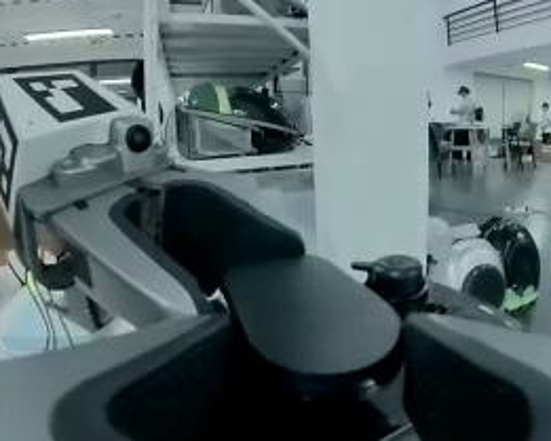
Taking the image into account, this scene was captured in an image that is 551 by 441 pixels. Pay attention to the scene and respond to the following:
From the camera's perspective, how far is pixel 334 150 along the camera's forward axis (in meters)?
0.781

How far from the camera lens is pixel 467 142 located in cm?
427.1

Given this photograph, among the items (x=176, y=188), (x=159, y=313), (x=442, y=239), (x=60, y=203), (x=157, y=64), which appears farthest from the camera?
(x=442, y=239)

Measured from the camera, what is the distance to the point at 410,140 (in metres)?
0.749

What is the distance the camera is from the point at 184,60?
4.129ft

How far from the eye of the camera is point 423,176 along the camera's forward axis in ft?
2.562

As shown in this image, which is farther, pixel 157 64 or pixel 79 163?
pixel 157 64

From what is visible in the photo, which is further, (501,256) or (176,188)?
(501,256)

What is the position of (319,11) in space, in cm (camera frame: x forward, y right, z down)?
(72.2, 10.8, -55.3)

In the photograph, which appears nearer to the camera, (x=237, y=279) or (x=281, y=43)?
(x=237, y=279)

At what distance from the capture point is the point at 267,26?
859 mm

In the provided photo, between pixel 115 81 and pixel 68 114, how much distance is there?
6.492 metres

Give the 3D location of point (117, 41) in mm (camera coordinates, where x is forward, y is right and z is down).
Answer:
(4843, -2912, -3040)

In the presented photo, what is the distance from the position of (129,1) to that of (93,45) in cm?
187.7

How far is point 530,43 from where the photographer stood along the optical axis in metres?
4.153

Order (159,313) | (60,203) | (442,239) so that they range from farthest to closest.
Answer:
(442,239)
(60,203)
(159,313)

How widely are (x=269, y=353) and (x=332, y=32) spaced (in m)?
0.795

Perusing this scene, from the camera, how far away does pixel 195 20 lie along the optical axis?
0.778 m

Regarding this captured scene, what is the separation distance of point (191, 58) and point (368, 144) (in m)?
0.908

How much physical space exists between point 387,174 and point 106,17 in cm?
465.3

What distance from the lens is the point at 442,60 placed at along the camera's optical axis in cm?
587.6

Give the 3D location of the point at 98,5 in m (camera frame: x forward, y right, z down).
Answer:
(3.321, -2.413, -2.660)

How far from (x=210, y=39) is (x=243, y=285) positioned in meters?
1.074
